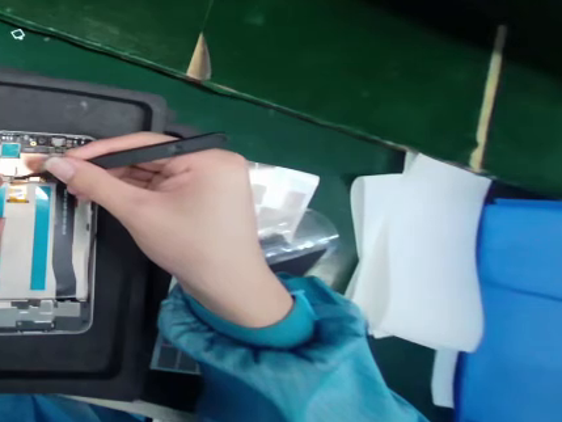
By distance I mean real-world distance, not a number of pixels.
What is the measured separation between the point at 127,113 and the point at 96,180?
90mm

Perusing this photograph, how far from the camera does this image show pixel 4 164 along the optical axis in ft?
0.737

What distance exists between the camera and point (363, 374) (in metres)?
0.307

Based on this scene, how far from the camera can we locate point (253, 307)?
250mm

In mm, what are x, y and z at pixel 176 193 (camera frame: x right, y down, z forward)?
(-39, -7, 229)

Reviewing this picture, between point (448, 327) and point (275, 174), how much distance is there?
0.256m

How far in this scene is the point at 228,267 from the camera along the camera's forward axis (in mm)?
242

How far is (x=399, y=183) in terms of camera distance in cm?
51.9

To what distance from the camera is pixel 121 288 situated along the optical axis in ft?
0.964

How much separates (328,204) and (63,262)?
11.23 inches

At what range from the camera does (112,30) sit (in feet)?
1.010

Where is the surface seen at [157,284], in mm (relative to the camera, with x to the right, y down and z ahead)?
(-66, 68, 308)

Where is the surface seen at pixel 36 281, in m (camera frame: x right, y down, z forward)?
(-0.125, 0.068, 0.252)

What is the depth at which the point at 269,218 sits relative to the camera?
43.4 centimetres

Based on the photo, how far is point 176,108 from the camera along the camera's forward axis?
0.368 metres

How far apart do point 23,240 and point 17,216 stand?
0.020 m
